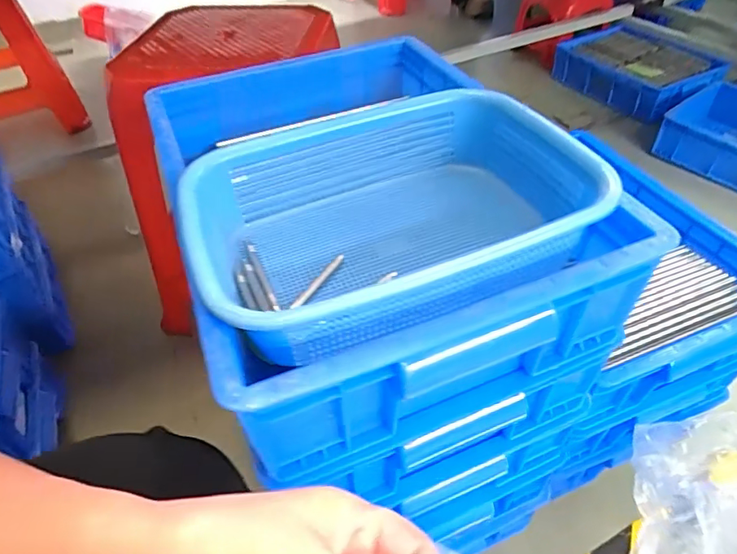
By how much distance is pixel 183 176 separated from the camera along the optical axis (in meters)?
0.38

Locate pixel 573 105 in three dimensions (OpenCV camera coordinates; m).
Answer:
(0.651, -0.543, 1.574)

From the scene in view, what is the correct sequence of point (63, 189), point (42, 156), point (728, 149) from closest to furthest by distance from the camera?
point (728, 149) → point (63, 189) → point (42, 156)

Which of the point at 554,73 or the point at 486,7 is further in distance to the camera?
the point at 486,7

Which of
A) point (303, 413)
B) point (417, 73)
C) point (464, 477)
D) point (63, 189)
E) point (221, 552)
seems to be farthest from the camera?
point (63, 189)

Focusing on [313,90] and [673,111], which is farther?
[673,111]

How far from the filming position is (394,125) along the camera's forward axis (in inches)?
17.63

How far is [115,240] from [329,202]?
91.2cm

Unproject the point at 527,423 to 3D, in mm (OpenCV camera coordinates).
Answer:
(145, 133, 452)

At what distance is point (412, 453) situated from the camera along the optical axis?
1.213 feet

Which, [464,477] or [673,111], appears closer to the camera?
[464,477]

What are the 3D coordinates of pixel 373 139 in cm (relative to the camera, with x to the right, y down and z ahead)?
(0.5, -12.3, 44.7)

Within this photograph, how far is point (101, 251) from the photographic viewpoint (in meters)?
1.20

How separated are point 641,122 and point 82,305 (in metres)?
1.63

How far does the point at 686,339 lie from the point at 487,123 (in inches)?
12.99

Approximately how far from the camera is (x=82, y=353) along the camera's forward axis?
1264 mm

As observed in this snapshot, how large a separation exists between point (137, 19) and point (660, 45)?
1644 millimetres

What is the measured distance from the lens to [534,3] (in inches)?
72.95

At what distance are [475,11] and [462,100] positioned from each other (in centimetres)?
216.5

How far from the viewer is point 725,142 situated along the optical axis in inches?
45.80

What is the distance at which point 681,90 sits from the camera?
4.571 feet

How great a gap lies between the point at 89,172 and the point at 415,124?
116.3 centimetres

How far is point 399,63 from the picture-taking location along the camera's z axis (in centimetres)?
58.1
